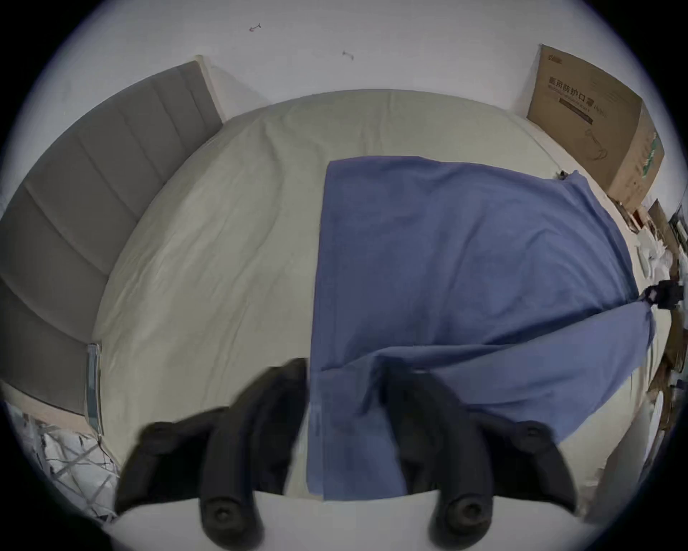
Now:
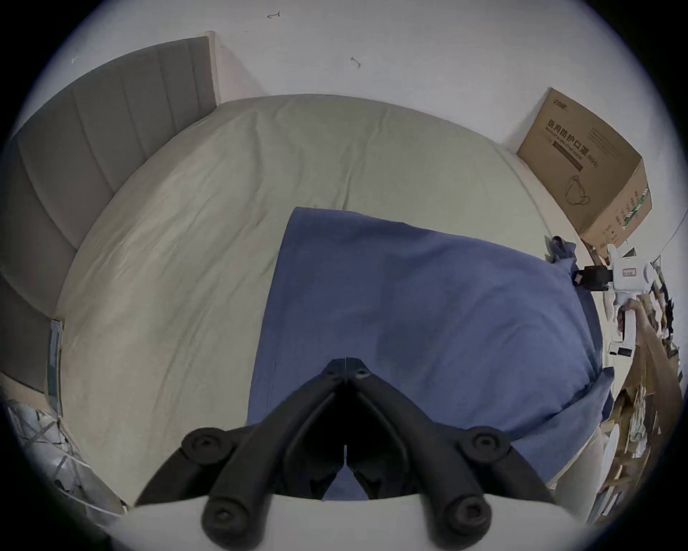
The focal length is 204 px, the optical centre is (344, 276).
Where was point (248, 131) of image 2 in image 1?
[260, 137]
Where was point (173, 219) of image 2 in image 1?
[202, 228]
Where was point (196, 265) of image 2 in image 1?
[232, 265]
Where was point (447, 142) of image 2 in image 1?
[457, 114]
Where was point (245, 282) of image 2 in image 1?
[284, 273]
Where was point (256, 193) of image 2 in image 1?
[281, 190]
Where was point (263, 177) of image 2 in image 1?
[285, 174]
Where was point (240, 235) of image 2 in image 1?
[272, 230]
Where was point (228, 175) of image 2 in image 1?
[250, 179]
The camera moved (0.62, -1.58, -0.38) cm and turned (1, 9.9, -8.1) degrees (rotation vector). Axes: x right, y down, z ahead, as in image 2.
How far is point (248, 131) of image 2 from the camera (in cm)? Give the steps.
In image 1: (260, 137)
Lens distortion: too large to triangulate
Depth by eye ≈ 35.2 cm
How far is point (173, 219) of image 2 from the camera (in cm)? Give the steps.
In image 1: (202, 228)
Lens distortion: too large to triangulate
Depth by eye ≈ 20.3 cm
